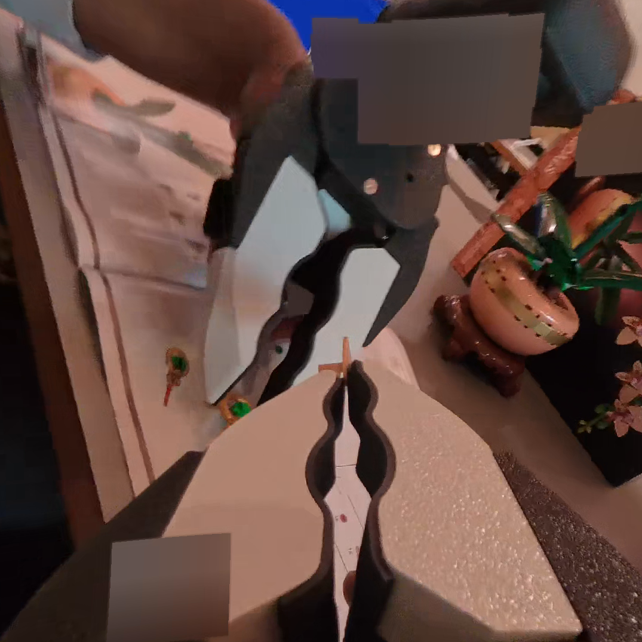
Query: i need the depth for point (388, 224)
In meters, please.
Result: About 0.214 meters.
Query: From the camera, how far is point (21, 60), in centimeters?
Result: About 30.0 centimeters.
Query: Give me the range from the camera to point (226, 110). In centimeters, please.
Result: About 26.0 centimeters.
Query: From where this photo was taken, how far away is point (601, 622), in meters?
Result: About 0.056 meters.
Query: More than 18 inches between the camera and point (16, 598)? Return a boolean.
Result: False
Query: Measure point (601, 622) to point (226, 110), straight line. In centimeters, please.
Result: About 25.9 centimeters.
